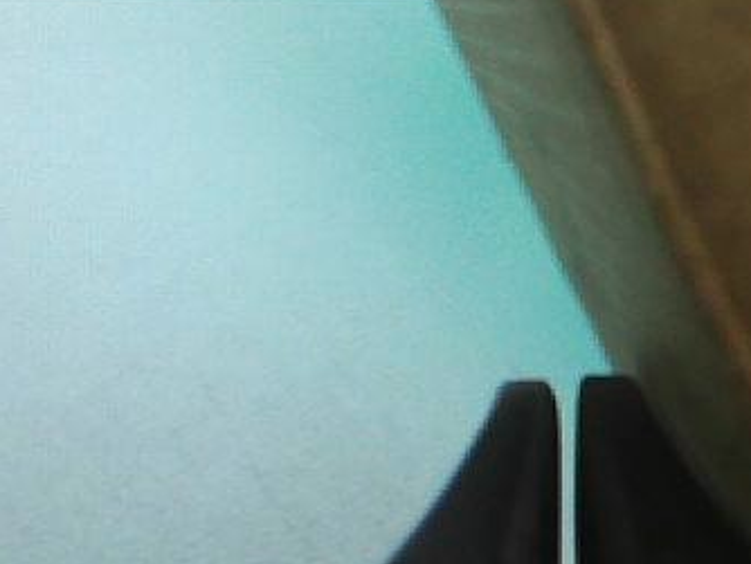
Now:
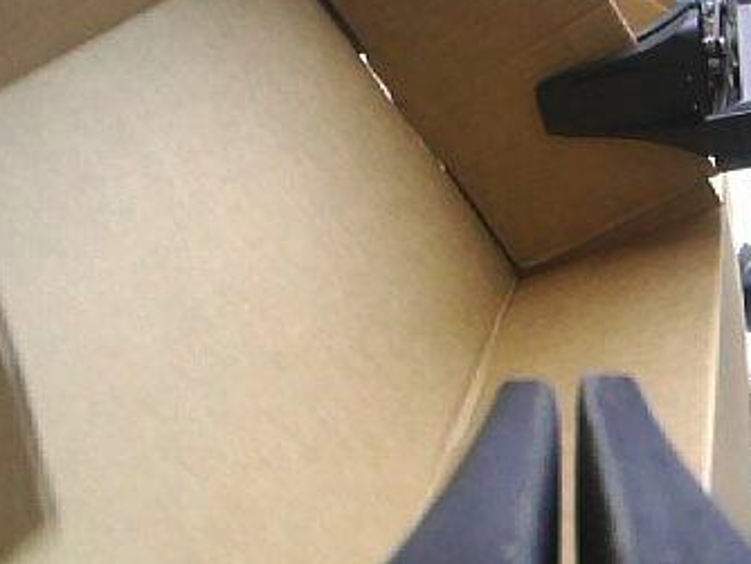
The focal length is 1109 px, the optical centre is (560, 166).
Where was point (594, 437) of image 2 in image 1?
on the gripper
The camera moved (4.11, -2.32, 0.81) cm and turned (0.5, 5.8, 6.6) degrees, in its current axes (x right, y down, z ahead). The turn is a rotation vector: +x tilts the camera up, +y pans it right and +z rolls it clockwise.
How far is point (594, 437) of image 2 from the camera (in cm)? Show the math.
In image 1: it moves with the camera, so can't triangulate
Depth by eye ≈ 10.0 cm
